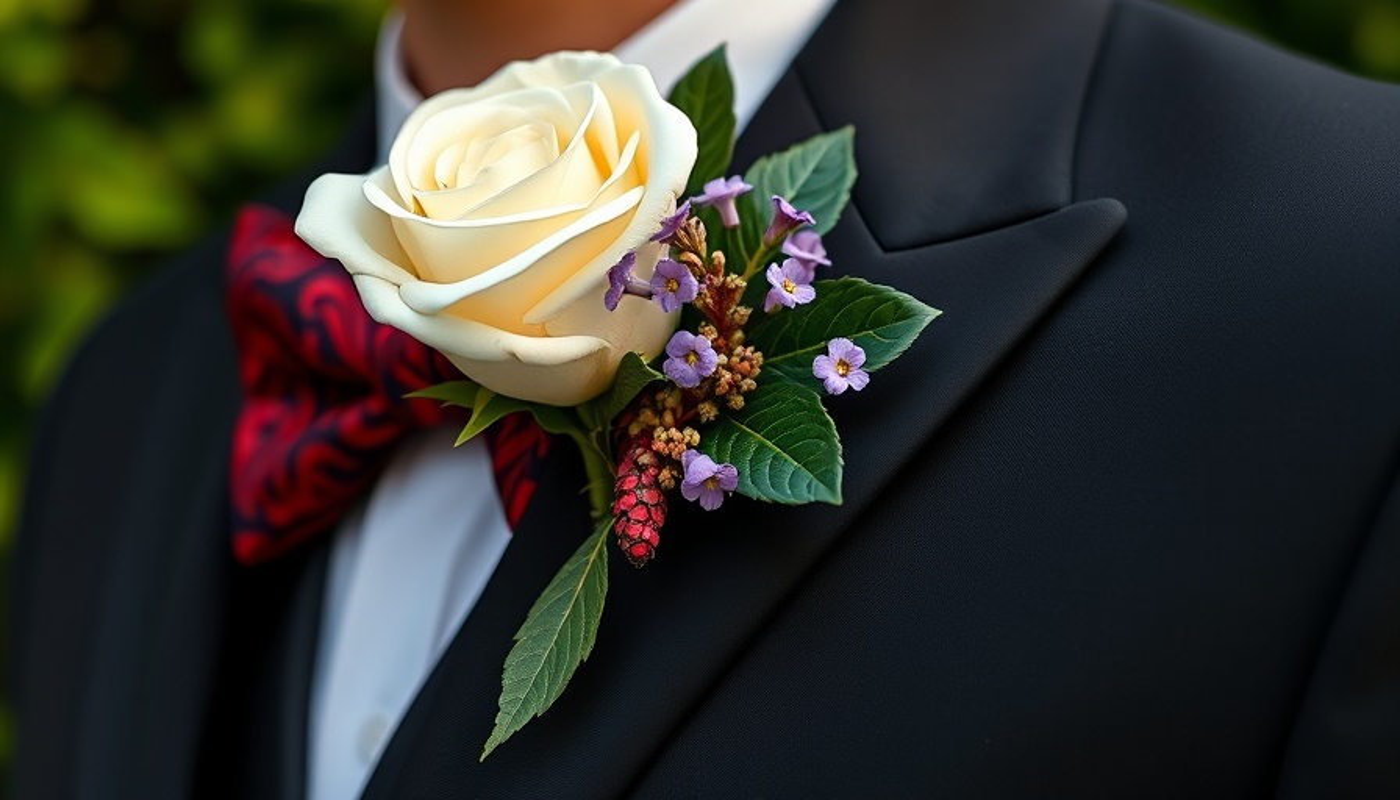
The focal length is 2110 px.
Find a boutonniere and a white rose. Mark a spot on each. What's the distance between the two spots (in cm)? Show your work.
Boutonniere: pixel (622, 305), depth ≈ 32.9 cm
White rose: pixel (516, 222), depth ≈ 31.6 cm
Offset across the image ≈ 1.9 cm
Depth offset = 32.9 − 31.6 = 1.3 cm
Straight-line distance = √(offset across the image² + depth offset²) = √(1.9² + 1.3²) = 2.3 cm
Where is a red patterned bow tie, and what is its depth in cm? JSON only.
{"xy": [328, 394], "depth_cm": 43.3}
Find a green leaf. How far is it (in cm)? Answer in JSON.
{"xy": [553, 638], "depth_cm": 33.4}
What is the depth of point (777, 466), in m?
0.32
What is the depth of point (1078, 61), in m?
0.39
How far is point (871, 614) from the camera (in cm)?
34.5
